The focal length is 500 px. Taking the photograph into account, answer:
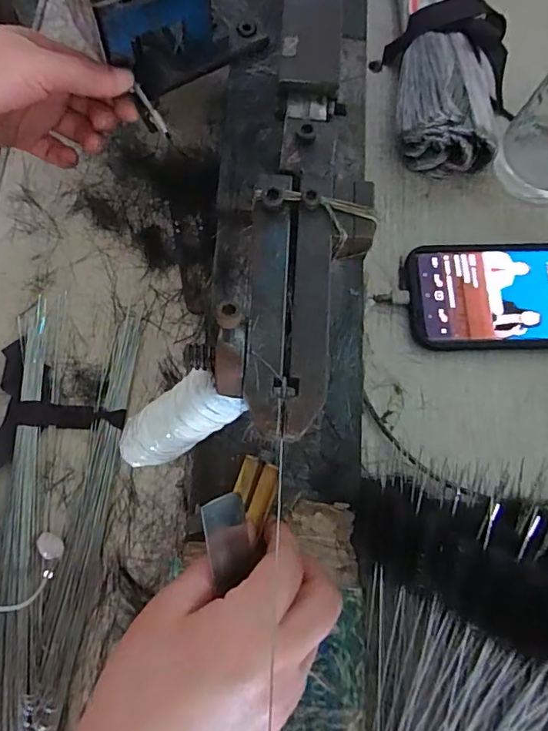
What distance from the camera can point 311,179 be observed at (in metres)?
0.22

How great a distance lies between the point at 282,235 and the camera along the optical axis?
0.21 metres

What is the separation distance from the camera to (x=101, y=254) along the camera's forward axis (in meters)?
0.37

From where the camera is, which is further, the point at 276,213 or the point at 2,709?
the point at 2,709

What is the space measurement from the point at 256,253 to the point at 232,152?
0.16 metres

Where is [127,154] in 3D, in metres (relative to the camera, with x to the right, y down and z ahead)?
(-0.119, -0.172, 0.392)

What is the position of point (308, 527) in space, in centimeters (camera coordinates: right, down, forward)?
(1.9, 9.1, 29.3)

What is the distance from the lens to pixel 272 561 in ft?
0.80

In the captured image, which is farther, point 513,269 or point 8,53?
point 513,269

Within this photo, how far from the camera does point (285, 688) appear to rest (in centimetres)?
22.7

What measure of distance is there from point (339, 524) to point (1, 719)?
0.23 metres

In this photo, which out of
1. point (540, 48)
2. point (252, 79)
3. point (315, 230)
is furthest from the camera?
point (540, 48)

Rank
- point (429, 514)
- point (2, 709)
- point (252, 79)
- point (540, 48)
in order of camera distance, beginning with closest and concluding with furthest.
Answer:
point (429, 514) → point (2, 709) → point (252, 79) → point (540, 48)

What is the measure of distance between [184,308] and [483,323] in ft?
0.71

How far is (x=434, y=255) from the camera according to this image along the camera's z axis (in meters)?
0.37

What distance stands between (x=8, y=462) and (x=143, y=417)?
14.1cm

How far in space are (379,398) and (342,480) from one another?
0.254 feet

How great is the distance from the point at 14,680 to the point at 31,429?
0.15m

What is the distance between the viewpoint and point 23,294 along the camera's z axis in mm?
364

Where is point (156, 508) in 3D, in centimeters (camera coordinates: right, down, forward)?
(-7.8, 9.3, 33.6)

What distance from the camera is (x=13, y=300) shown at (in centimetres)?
36.3

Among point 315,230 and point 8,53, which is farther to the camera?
point 8,53

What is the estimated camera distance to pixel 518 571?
0.21 metres
